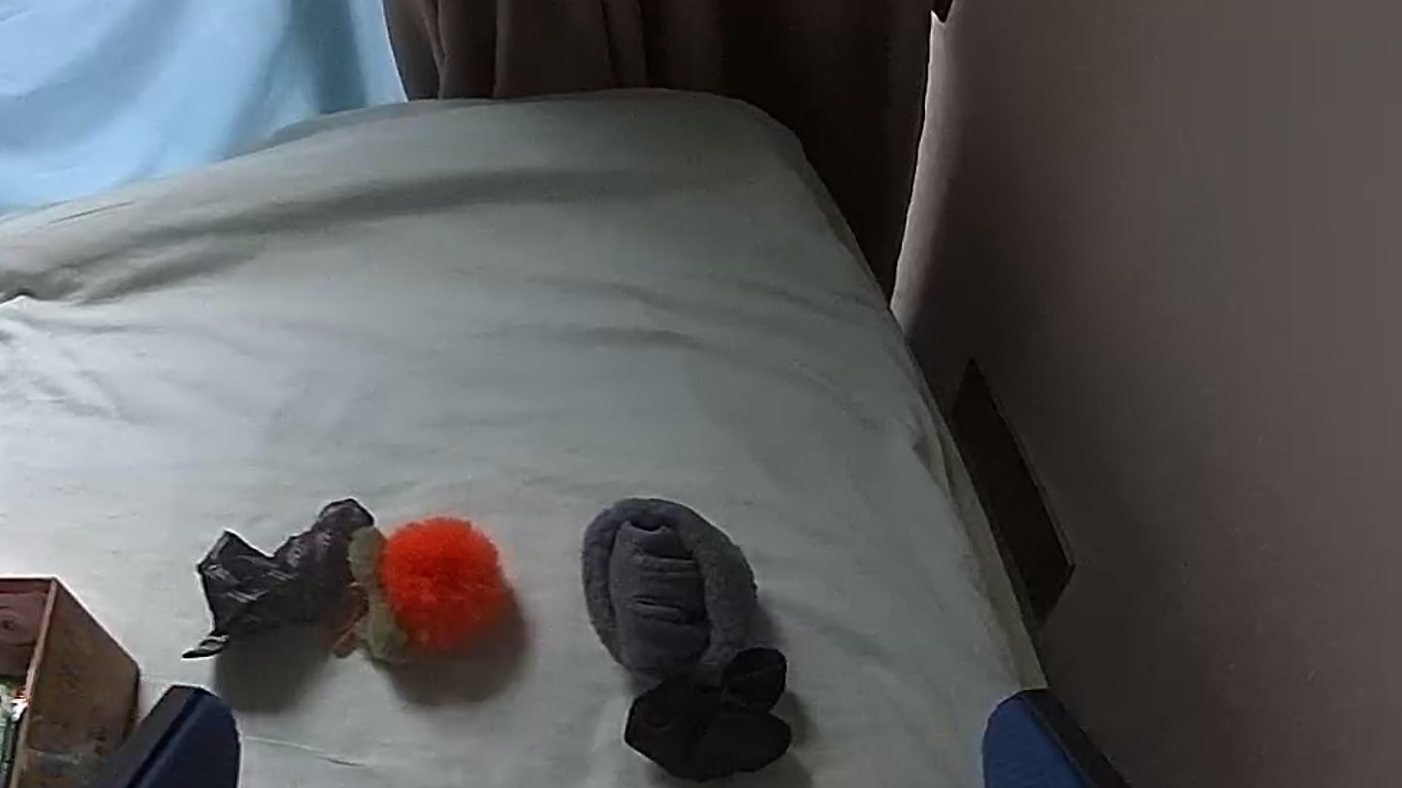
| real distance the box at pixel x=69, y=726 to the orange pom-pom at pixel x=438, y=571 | 21.2cm |
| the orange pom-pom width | 6.0cm |
